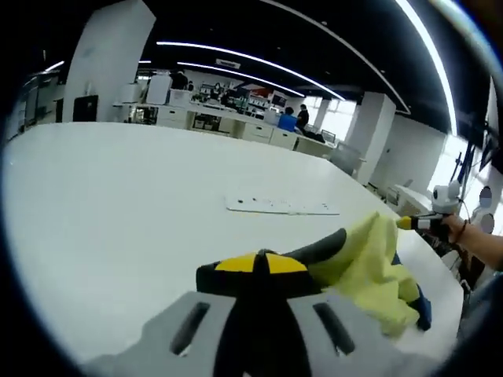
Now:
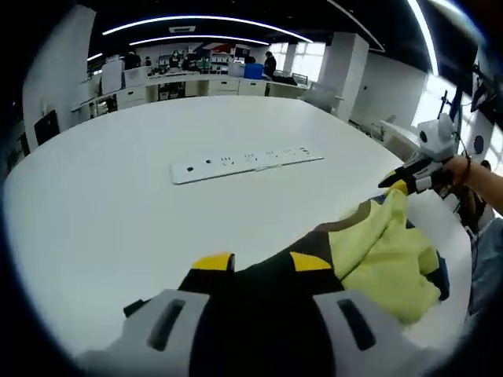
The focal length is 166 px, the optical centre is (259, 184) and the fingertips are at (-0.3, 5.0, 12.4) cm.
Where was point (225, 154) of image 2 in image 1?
[265, 196]
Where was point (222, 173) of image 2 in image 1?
[263, 210]
